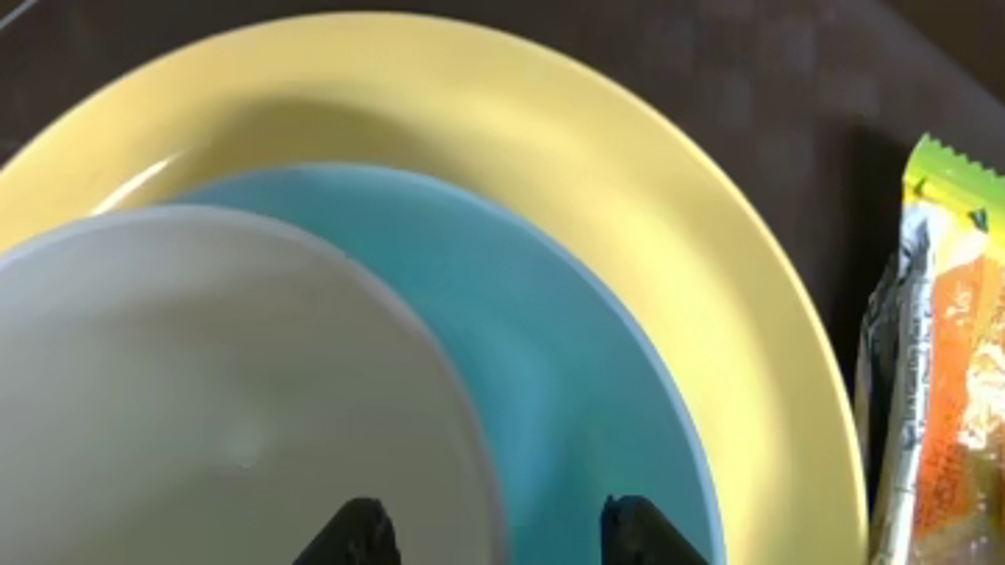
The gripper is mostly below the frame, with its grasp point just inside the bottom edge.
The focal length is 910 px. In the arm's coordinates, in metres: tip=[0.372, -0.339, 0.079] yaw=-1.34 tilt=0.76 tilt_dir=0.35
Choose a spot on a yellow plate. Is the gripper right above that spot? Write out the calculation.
Yellow plate: at (438, 98)
Going straight down, the gripper lands at: (518, 531)
Error right in the picture ≈ -0.017 m
Error up in the picture ≈ 0.082 m
Picture right, in the arm's axes = (cos(yaw), sin(yaw)) = (cos(-1.34), sin(-1.34)) = (0.229, -0.973)
Picture up, in the arm's axes = (-sin(yaw), cos(yaw)) = (0.973, 0.229)
Move = error right * picture right + error up * picture up = -0.017 * (0.229, -0.973) + 0.082 * (0.973, 0.229) = (0.076, 0.035) m
Goal = tip + move = (0.372, -0.339) + (0.076, 0.035) = (0.448, -0.304) m
Distance to move = sqrt(0.076^2 + 0.035^2) = 0.084 m
Lined up (within 0.02 m)? 0.084 >= 0.02, so no
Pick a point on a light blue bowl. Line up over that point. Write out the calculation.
Light blue bowl: at (549, 349)
Going straight down, the gripper lands at: (518, 531)
Error right in the picture ≈ 0.007 m
Error up in the picture ≈ 0.028 m
Picture right, in the arm's axes = (cos(yaw), sin(yaw)) = (cos(-1.34), sin(-1.34)) = (0.229, -0.973)
Picture up, in the arm's axes = (-sin(yaw), cos(yaw)) = (0.973, 0.229)
Move = error right * picture right + error up * picture up = 0.007 * (0.229, -0.973) + 0.028 * (0.973, 0.229) = (0.029, 0.000) m
Goal = tip + move = (0.372, -0.339) + (0.029, 0.000) = (0.401, -0.339) m
Distance to move = sqrt(0.029^2 + 0.000^2) = 0.029 m
Lined up before the move (within 0.02 m)? 0.029 >= 0.02, so no
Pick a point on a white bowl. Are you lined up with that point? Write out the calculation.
White bowl: at (165, 382)
Going straight down, the gripper lands at: (518, 531)
Error right in the picture ≈ -0.046 m
Error up in the picture ≈ 0.020 m
Picture right, in the arm's axes = (cos(yaw), sin(yaw)) = (cos(-1.34), sin(-1.34)) = (0.229, -0.973)
Picture up, in the arm's axes = (-sin(yaw), cos(yaw)) = (0.973, 0.229)
Move = error right * picture right + error up * picture up = -0.046 * (0.229, -0.973) + 0.020 * (0.973, 0.229) = (0.009, 0.049) m
Goal = tip + move = (0.372, -0.339) + (0.009, 0.049) = (0.381, -0.290) m
Distance to move = sqrt(0.009^2 + 0.049^2) = 0.050 m
Lined up (within 0.02 m)? 0.050 >= 0.02, so no
